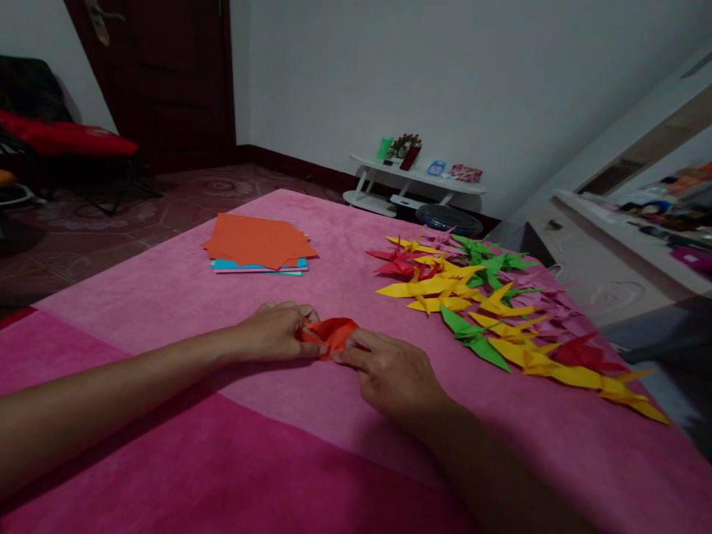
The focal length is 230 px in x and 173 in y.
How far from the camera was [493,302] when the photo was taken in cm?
44.0

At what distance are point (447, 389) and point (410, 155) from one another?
1770 millimetres

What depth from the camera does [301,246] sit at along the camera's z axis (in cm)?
43.9

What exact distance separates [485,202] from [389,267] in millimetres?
1917

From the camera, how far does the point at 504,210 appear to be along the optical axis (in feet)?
6.249

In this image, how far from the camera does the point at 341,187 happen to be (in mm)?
2448

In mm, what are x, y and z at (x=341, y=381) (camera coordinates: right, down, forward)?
(-18, 171, 257)

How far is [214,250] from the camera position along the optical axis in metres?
0.366

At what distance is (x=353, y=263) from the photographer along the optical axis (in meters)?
0.456

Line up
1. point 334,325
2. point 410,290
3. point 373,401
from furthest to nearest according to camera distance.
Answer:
point 410,290, point 334,325, point 373,401

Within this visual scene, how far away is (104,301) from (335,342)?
29.9cm

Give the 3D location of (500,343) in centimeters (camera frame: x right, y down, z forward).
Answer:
(20.3, 14.6, 36.3)

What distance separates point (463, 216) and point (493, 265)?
861mm

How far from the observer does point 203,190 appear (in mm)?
1692

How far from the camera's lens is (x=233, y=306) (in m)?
0.294

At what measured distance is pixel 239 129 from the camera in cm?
201.5

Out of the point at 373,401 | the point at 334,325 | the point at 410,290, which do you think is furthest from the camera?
the point at 410,290

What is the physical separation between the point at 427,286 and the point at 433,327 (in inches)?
3.42

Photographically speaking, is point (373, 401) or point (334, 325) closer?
point (373, 401)

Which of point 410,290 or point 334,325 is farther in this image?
point 410,290

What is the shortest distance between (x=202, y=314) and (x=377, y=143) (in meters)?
2.096

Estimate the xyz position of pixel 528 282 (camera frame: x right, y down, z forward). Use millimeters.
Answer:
(351, 43, 527)
